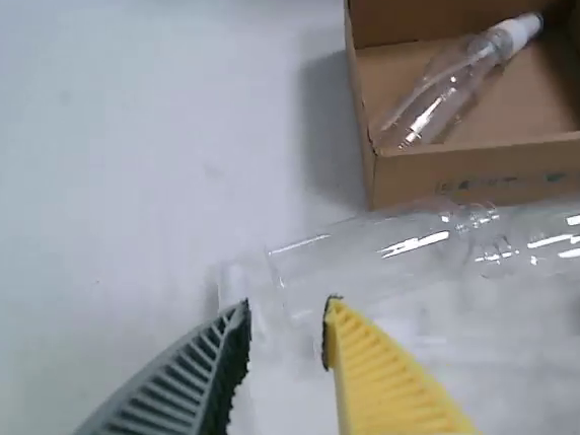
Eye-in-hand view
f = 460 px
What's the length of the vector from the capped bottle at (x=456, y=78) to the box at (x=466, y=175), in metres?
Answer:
0.101 m.
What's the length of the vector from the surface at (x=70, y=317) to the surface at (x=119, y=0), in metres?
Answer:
0.316 m.
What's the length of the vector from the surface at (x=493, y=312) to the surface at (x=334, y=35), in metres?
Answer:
0.249 m.
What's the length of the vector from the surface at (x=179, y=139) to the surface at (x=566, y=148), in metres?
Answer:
0.241 m.
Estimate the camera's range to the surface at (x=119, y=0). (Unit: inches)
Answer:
17.1 in.
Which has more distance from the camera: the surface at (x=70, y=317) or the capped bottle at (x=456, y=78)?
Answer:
The capped bottle at (x=456, y=78).
